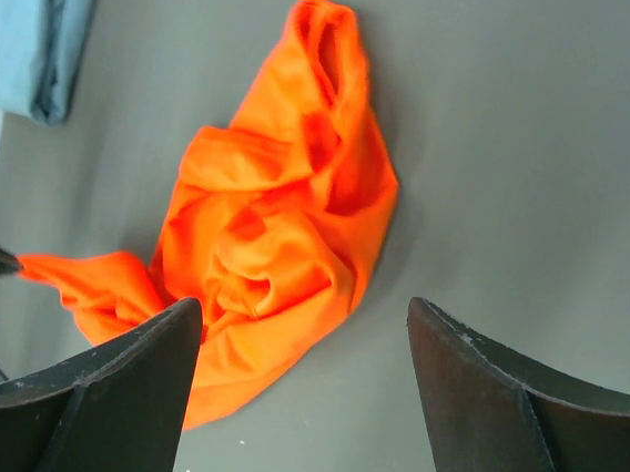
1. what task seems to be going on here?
it looks like cloth is being handled, maybe to spread it out or fold it.
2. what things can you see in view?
crumpled orange cloth, light blue fabric, black gripper fingers, a dark tip at the left edge, grey surface
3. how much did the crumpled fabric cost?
i can't tell its price from a photo.
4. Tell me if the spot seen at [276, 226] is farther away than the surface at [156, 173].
No.
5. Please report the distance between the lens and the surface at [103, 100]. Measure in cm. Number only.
52.1
